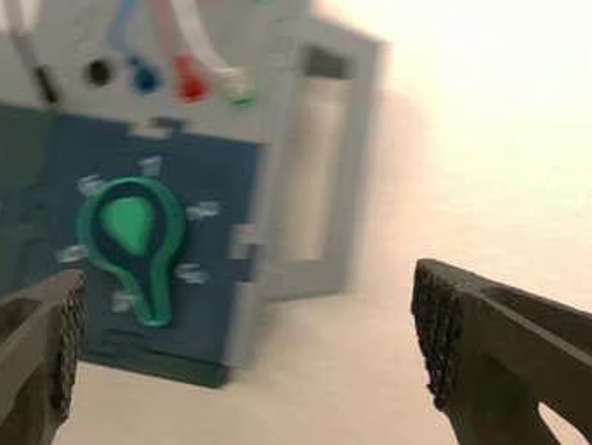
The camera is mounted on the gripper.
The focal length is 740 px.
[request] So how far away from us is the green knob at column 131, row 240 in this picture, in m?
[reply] Close to 0.309 metres.
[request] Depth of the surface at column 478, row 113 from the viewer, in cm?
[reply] Somewhere near 43.4 centimetres.
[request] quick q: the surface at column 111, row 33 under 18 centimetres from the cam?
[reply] no
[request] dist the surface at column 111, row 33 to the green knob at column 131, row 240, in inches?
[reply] About 4.2 inches apart.
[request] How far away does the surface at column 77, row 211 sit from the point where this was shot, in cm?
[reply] About 33.1 centimetres from the camera.
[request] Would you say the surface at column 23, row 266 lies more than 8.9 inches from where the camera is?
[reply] yes
